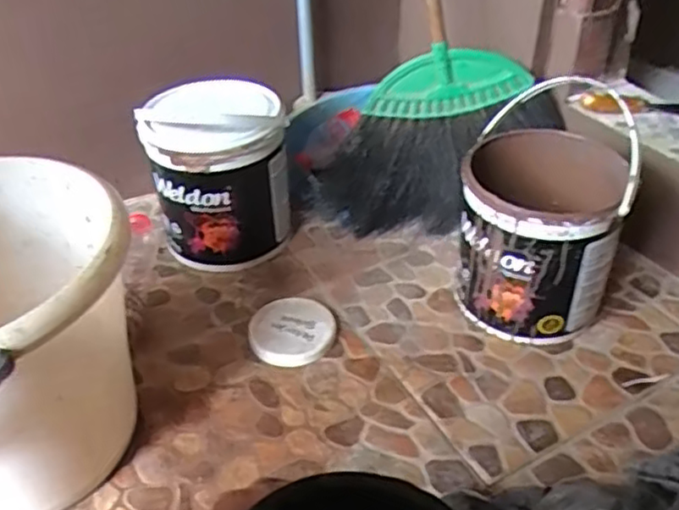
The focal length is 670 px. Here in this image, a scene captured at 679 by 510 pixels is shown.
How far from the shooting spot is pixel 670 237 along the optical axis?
2.721 ft

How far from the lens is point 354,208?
931 millimetres

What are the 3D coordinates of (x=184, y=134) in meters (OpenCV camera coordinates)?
(-0.183, -0.143, 0.787)

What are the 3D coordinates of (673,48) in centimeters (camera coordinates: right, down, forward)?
(79.1, -48.8, 157.5)

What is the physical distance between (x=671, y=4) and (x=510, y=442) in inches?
49.98

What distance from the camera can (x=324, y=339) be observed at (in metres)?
0.756

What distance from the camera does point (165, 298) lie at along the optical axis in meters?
0.839

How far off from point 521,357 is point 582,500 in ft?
0.740

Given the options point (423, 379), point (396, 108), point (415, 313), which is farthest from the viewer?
point (396, 108)

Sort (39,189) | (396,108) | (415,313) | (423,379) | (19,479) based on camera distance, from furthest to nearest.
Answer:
(396,108), (415,313), (423,379), (39,189), (19,479)

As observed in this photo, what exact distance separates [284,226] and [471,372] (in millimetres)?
314

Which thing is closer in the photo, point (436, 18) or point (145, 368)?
point (145, 368)

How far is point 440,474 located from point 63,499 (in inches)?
13.60

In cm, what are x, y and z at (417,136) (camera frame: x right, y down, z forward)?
(11.0, -16.6, 93.5)

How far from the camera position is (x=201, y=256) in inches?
34.33

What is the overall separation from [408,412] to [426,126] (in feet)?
1.389

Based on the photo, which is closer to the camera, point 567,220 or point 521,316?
point 567,220

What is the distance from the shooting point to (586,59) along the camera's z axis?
873 millimetres

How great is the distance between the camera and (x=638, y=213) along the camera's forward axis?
2.773ft

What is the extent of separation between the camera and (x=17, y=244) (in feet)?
2.182

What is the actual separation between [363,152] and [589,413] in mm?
460

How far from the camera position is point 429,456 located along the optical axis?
0.653 meters

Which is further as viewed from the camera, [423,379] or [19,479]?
[423,379]
